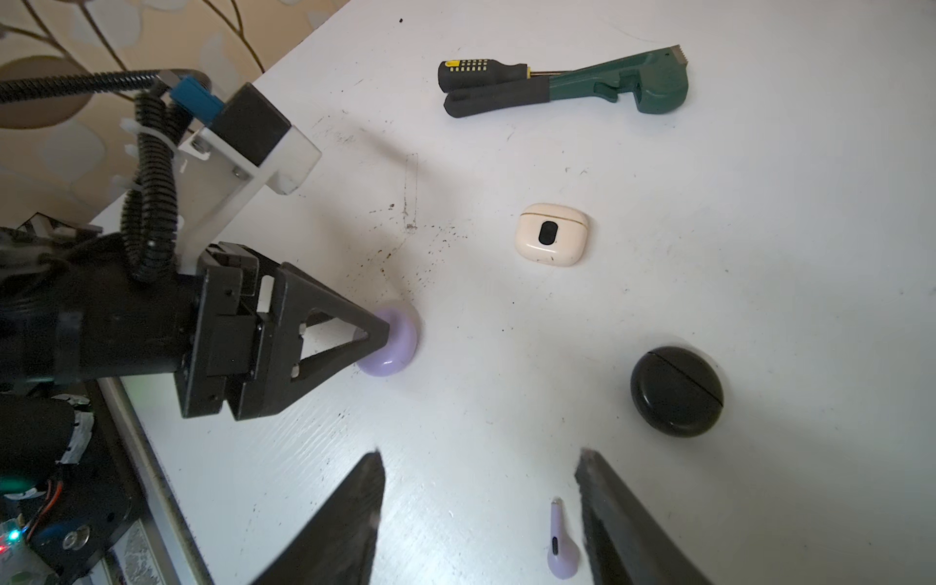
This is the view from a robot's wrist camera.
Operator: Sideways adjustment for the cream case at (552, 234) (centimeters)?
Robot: Right 6 cm
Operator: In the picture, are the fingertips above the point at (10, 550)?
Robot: Yes
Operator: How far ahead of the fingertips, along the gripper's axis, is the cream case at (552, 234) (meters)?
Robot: Approximately 0.17 m
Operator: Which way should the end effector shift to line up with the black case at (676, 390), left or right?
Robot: Right
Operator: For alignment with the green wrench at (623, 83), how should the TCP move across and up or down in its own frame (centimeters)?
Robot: Right 14 cm; up 10 cm
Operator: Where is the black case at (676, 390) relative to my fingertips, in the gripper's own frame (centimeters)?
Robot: Right 12 cm; down 5 cm; forward 8 cm
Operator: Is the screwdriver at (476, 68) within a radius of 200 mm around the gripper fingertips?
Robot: No
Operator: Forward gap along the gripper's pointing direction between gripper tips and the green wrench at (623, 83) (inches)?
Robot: Approximately 11 in
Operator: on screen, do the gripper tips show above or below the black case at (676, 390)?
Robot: Below
